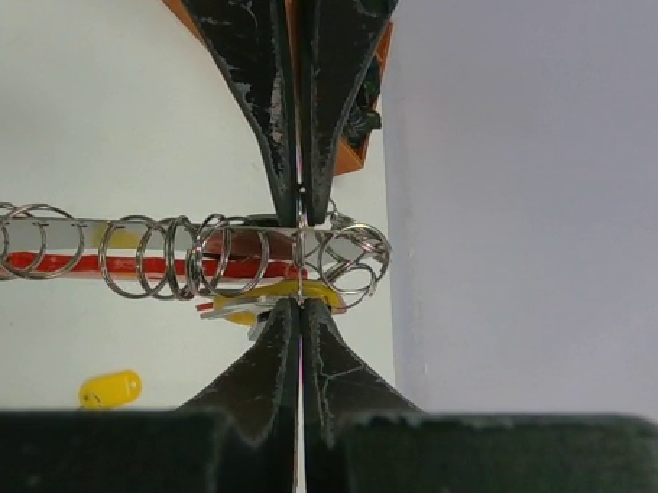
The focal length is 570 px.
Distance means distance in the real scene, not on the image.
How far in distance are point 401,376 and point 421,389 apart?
29 mm

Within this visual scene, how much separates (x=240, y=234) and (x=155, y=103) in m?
0.35

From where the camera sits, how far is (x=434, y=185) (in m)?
0.75

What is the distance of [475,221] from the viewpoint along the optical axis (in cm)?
70.8

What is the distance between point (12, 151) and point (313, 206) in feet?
0.95

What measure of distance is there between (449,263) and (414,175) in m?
0.14

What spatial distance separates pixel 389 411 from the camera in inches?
3.05

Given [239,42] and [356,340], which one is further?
[356,340]

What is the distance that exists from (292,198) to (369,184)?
58.8 centimetres

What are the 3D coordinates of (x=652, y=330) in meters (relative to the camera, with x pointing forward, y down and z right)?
(0.572, 0.084, 0.324)

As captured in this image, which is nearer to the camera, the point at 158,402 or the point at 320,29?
the point at 320,29

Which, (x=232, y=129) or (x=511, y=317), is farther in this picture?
(x=511, y=317)

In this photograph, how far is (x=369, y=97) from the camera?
1.991 ft

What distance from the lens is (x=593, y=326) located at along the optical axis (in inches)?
23.80

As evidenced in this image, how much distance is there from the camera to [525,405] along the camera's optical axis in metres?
0.63

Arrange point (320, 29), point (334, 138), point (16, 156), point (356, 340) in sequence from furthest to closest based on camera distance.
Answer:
point (356, 340) → point (16, 156) → point (334, 138) → point (320, 29)

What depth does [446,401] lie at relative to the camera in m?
0.69

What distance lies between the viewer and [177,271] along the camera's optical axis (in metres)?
0.16

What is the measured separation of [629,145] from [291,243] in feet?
1.91

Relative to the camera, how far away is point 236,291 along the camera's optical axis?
158mm

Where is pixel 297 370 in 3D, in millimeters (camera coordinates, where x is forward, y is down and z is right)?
(97, 21, -6)

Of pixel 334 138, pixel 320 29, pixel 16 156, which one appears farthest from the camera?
pixel 16 156

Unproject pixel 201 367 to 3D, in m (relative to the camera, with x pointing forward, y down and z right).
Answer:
(0.455, 0.099, -0.103)
